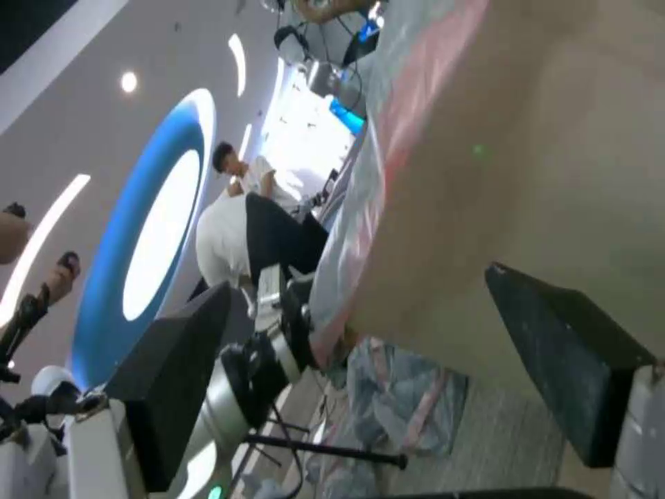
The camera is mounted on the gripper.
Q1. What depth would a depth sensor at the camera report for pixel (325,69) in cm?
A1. 175

